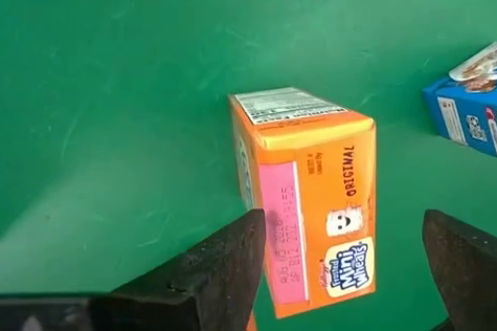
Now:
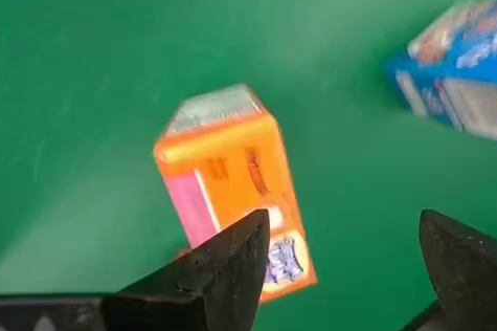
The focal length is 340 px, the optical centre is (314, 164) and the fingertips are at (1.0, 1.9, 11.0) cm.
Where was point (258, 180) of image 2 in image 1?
[349, 181]
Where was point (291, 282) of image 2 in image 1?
[355, 288]
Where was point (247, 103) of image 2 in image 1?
[325, 104]
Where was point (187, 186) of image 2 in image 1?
[281, 177]
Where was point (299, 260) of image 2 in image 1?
[367, 268]
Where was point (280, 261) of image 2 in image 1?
[351, 267]
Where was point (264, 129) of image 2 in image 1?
[364, 130]
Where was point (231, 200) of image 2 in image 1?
[319, 197]
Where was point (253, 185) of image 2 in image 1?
[343, 185]
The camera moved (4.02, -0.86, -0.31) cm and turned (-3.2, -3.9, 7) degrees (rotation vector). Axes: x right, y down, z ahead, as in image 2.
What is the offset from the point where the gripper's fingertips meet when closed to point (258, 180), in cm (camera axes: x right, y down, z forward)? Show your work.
In image 1: (349, 181)
Lens distortion: small
With the camera's turn undone = (349, 181) rotated by (3.2, 3.9, -7) degrees = (373, 156)
Shift in x = 373 - 258 = 115 px
Pixels from centre = 373 - 314 = 59 px
Depth = (focal length · move right - pixels from centre · move ahead) / shift = (340 · 4.02 - 59 · (-0.31)) / 115 = (1366.8 - (-18.29)) / 115 = 1385.09 / 115 = 12.0 cm
Right of the camera = (x - centre x) · depth / focal length = (258 - 314) · 12.0 / 340 = -2.0 cm
Down from the camera = (y - centre y) · depth / focal length = (180 - 164) · 12.0 / 340 = 0.6 cm
Offset = (right, down, depth) - fingertips = (-2.0, 0.6, 12.0) - (1.0, 1.9, 11.0) = (-3.0, -1.3, 1.0) cm
Between the fingers? no
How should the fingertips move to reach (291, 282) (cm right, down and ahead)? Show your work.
In image 1: (355, 288)
Lens distortion: small
With the camera's turn undone = (355, 288) rotated by (3.2, 3.9, -7) degrees = (391, 261)
Shift in x = 391 - 291 = 100 px
Pixels from centre = 391 - 314 = 77 px
Depth = (focal length · move right - pixels from centre · move ahead) / shift = (340 · 4.02 - 77 · (-0.31)) / 100 = (1366.8 - (-23.87)) / 100 = 1390.67 / 100 = 13.9 cm
Right of the camera = (x - centre x) · depth / focal length = (291 - 314) · 13.9 / 340 = -0.9 cm
Down from the camera = (y - centre y) · depth / focal length = (282 - 164) · 13.9 / 340 = 4.8 cm
Offset = (right, down, depth) - fingertips = (-0.9, 4.8, 13.9) - (1.0, 1.9, 11.0) = (-1.9, 2.9, 2.9) cm
Between the fingers? no
